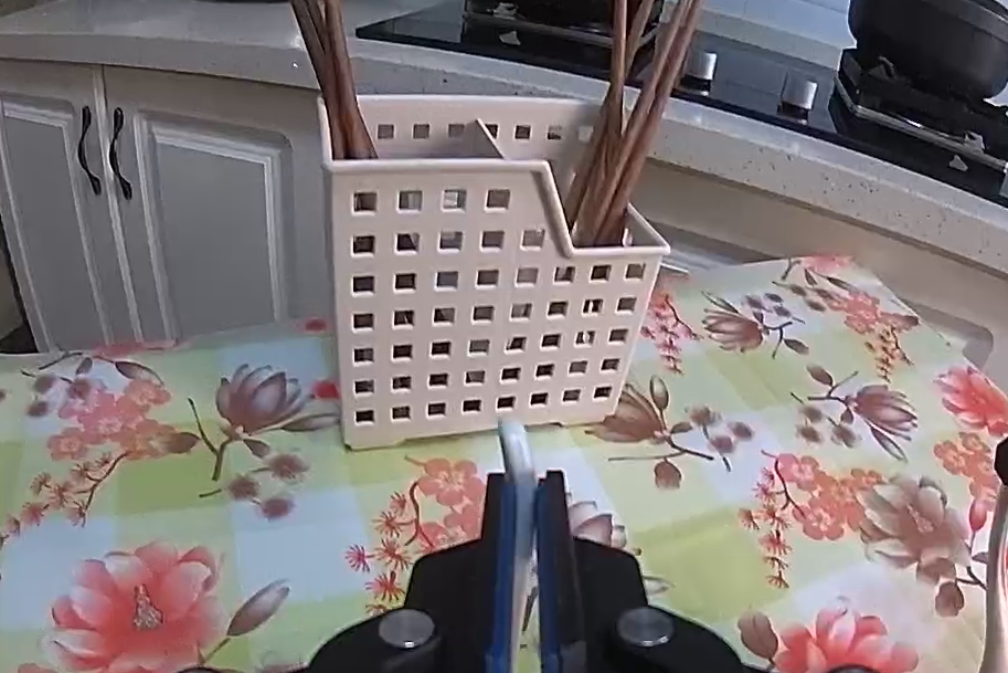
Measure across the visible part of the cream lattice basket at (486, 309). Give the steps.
True span ≈ 14.1 cm
Edge pixels: (333, 274), (668, 250)
Apparent span = √((668 - 333)² + (274 - 250)²) = 336 px
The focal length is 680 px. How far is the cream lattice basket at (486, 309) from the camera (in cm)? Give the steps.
Depth = focal length · true span / apparent span = 680 · 14.1 / 336 = 28.5 cm
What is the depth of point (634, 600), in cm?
8.7
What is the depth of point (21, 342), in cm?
119.7
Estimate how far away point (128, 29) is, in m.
0.662
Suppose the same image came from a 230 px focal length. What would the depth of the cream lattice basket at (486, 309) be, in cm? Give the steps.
Depth = focal length · true span / apparent span = 230 · 14.1 / 336 = 9.7 cm
